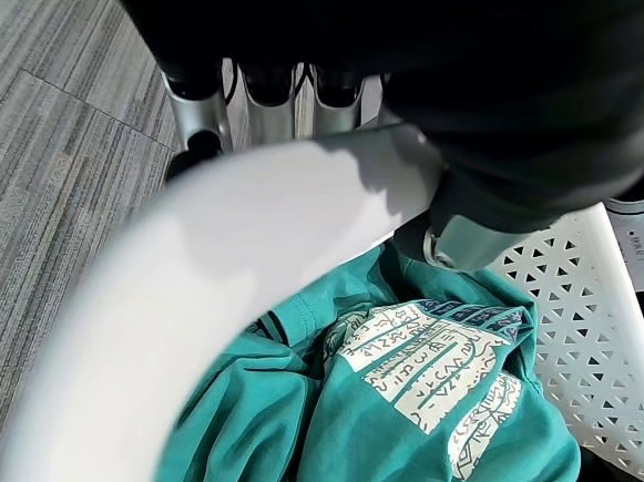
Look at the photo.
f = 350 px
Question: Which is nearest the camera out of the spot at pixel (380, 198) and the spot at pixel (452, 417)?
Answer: spot at pixel (380, 198)

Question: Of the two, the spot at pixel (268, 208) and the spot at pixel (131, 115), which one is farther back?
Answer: spot at pixel (131, 115)

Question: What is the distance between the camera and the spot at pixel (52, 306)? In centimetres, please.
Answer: 56.6

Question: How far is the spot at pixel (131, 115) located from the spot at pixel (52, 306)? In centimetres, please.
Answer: 43.5

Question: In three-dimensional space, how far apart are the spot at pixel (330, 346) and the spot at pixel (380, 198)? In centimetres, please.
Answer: 12.3

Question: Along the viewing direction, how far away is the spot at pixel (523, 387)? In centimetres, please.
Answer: 17.8

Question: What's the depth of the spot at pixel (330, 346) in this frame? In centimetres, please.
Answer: 18.0

